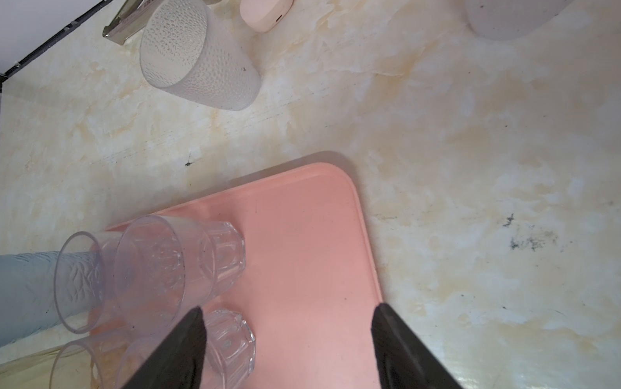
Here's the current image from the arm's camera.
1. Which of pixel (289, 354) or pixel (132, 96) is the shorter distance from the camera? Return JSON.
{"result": "pixel (289, 354)"}
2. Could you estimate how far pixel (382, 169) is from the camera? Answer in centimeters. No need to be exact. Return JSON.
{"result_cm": 23}
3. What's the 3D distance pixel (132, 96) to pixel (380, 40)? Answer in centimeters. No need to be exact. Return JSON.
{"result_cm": 34}
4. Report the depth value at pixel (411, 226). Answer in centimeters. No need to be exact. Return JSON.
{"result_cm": 22}
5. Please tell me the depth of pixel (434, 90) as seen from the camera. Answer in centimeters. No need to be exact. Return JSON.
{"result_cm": 22}
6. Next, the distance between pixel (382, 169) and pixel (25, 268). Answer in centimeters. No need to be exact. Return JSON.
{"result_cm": 35}
